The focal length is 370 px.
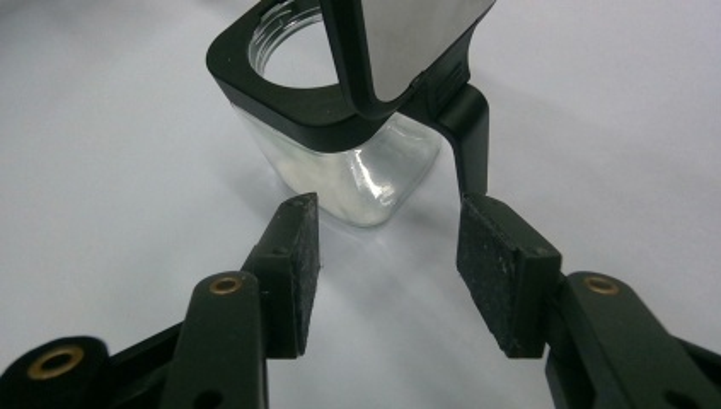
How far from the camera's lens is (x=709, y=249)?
0.151 m

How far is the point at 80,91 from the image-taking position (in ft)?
0.927

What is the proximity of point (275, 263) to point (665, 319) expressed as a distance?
0.155 meters

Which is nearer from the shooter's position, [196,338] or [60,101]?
[196,338]

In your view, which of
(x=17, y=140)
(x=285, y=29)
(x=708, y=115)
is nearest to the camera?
(x=285, y=29)

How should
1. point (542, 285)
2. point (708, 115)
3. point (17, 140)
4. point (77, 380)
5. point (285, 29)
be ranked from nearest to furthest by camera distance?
point (77, 380) → point (542, 285) → point (285, 29) → point (708, 115) → point (17, 140)

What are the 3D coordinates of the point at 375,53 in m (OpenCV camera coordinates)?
(0.003, -0.031, 0.076)

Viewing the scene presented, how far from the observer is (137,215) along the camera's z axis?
215 millimetres

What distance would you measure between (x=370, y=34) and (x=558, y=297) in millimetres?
62

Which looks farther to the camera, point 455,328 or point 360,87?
point 455,328

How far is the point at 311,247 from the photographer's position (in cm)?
9.1

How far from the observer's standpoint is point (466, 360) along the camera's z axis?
0.147 meters

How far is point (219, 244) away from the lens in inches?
7.66

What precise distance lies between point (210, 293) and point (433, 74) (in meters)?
0.081

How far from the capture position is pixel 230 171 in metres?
0.217

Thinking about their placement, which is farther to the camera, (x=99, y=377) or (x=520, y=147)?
(x=520, y=147)

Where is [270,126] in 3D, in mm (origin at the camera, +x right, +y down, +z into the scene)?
(-32, -28, 132)

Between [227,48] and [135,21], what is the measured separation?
0.822 feet

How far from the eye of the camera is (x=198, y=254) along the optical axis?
19.4cm

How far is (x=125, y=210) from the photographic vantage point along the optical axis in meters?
0.218

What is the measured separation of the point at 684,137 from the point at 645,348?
17.5 centimetres

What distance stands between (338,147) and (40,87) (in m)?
0.312

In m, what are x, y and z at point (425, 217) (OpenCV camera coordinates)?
(0.032, 0.006, 0.181)
